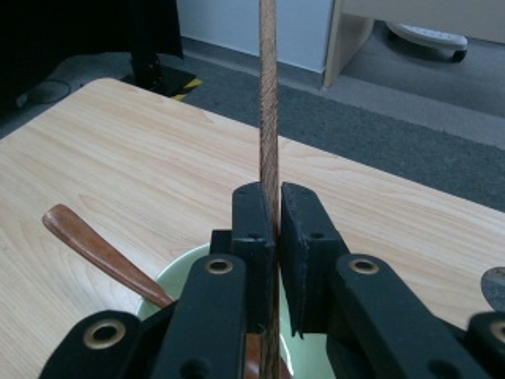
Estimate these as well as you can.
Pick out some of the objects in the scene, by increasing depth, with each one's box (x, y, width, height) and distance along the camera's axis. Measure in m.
- wooden spoon: [43, 204, 249, 175]; 0.196 m
- light green bowl: [137, 245, 198, 134]; 0.219 m

